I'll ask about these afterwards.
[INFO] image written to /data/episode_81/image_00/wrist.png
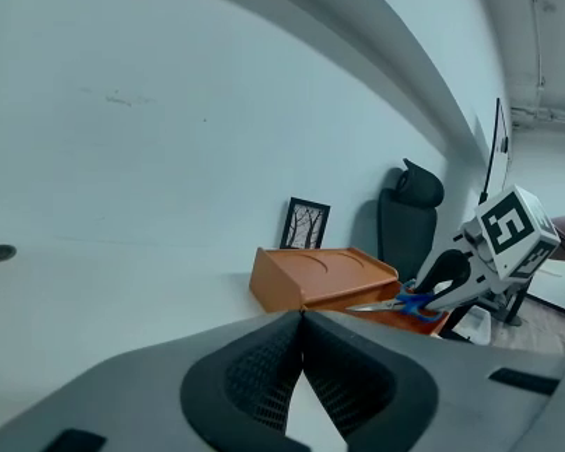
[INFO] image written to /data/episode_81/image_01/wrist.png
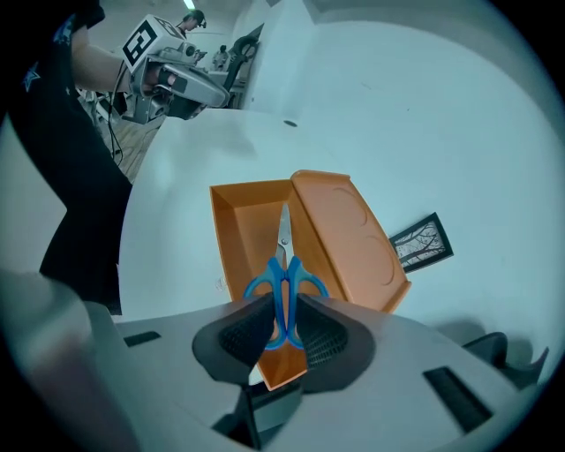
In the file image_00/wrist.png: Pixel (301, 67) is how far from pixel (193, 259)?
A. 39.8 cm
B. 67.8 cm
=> B.
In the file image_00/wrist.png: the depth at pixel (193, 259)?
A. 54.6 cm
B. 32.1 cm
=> A.
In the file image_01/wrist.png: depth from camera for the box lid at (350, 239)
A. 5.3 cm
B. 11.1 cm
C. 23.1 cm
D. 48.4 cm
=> C.
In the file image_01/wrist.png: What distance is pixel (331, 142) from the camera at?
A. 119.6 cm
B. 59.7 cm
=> B.
